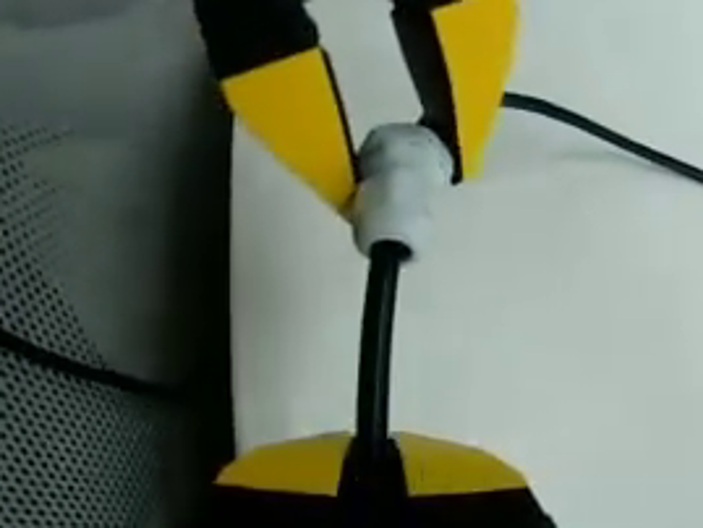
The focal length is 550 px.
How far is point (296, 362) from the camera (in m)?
0.195
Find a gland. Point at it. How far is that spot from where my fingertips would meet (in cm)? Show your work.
Where the fingertips would meet: pixel (398, 446), depth ≈ 12.5 cm
Gland: pixel (395, 186), depth ≈ 11.7 cm
Ahead = object depth - fingertip depth = 11.7 - 12.5 = -0.8 cm
Right of the fingertips ≈ -0.1 cm
Down from the fingertips ≈ -6.3 cm
Total distance = √(ahead² + right² + down²) = √((-0.8)² + (-0.1)² + (-6.3)²) = 6.4 cm
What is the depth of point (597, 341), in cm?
21.3
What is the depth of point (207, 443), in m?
0.191
